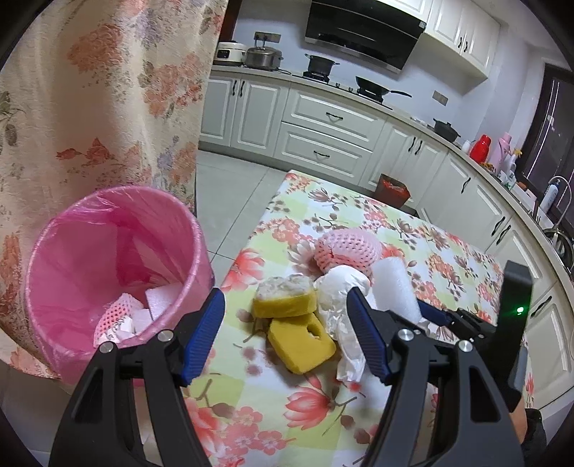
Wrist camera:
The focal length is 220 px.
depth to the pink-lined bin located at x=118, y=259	30 centimeters.
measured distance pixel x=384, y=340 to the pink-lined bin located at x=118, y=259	40 centimeters.
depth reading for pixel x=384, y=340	7 centimeters.
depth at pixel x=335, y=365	22 centimeters.
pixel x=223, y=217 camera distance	126 centimeters.
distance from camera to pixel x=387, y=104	154 centimeters.
